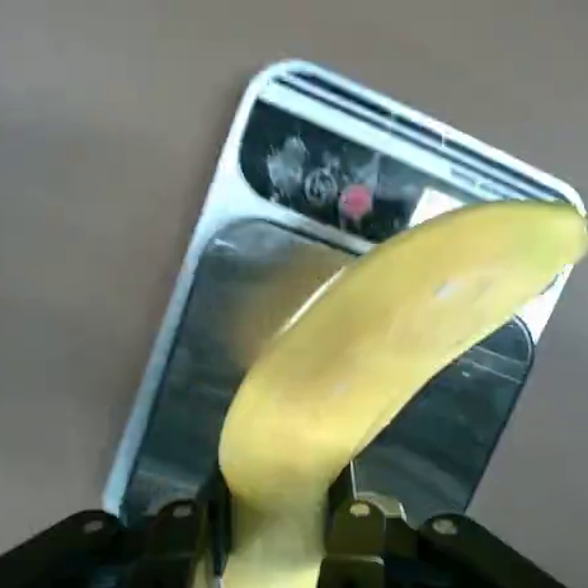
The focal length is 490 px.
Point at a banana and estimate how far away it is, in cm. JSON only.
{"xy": [380, 343], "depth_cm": 11.8}
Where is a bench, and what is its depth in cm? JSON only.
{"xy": [18, 280], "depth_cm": 19.5}
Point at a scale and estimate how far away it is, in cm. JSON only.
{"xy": [177, 426], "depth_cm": 20.8}
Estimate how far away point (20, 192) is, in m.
0.189
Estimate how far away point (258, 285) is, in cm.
20.0
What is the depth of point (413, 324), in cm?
11.7
